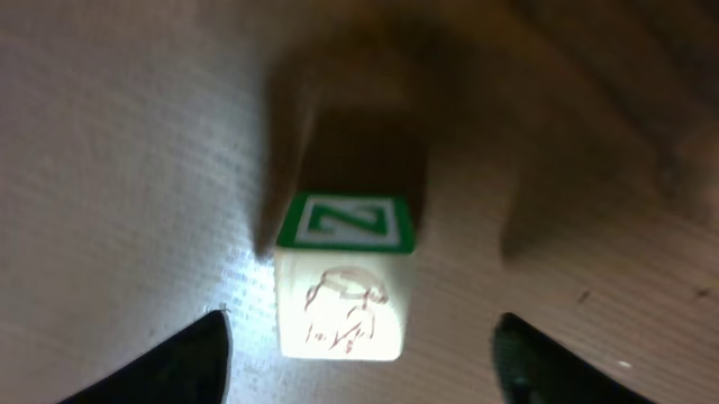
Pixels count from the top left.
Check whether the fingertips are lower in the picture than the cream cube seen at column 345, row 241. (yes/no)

yes

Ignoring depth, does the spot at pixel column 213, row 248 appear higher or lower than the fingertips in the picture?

higher

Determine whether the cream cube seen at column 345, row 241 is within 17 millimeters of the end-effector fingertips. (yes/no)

no

